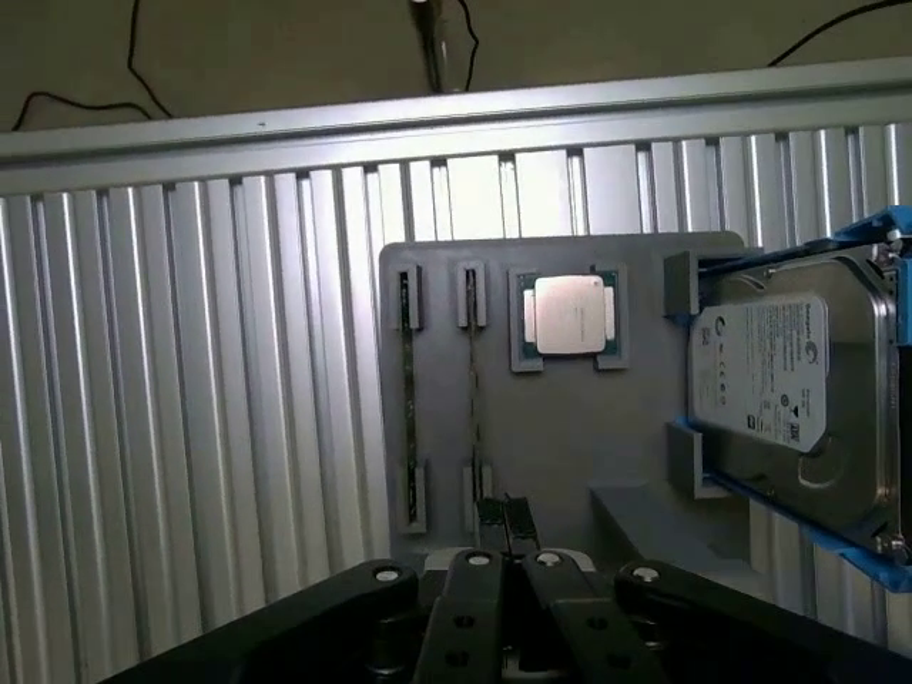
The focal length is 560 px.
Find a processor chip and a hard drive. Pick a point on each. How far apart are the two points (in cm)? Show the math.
Processor chip: at (570, 312), depth ≈ 30.3 cm
Hard drive: at (785, 386), depth ≈ 21.9 cm
Gap in the image plane ≈ 7.6 cm
Depth gap = 30.3 − 21.9 = 8.4 cm
Total distance = √(gap in the image plane² + depth gap²) = √(7.6² + 8.4²) = 11.3 cm
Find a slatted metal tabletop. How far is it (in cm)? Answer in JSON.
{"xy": [185, 426], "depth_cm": 33.0}
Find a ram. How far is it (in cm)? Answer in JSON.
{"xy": [473, 413], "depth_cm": 31.6}
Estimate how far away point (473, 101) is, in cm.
32.2
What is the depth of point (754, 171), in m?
0.321
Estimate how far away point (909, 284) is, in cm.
16.1
